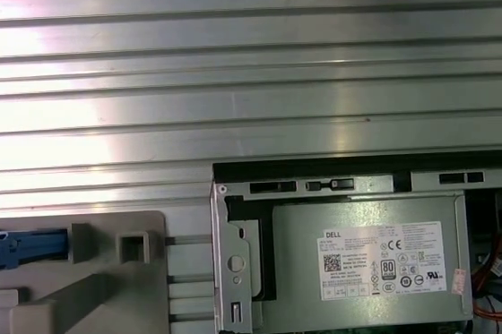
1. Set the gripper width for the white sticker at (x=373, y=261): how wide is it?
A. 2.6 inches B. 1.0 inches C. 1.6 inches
C
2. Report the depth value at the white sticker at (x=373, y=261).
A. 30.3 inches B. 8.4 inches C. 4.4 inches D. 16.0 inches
B
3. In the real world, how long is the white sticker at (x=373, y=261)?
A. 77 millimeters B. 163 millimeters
A
